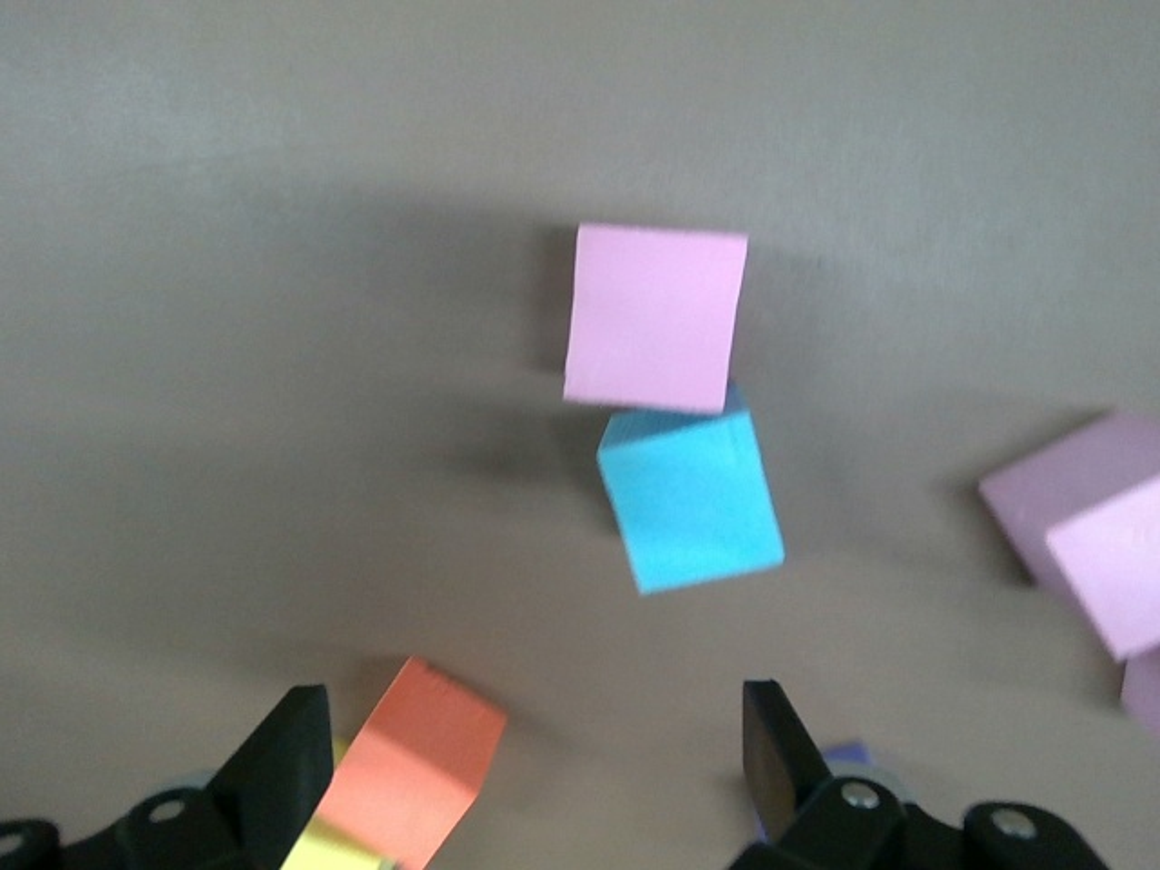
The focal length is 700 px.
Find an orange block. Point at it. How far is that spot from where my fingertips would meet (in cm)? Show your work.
Where the fingertips would meet: at (538, 693), depth: about 16.4 cm
Orange block: at (408, 778), depth: about 31.9 cm
Ahead = object depth - fingertip depth = 31.9 - 16.4 = 15.5 cm
Right of the fingertips: about -7.0 cm
Down from the fingertips: about 9.6 cm
Distance = sqrt(ahead^2 + right^2 + down^2) = sqrt(15.5^2 + (-7.0)^2 + 9.6^2) = 19.5 cm
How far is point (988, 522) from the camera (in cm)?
31.0
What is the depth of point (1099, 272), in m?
0.28
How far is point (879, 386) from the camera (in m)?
0.30
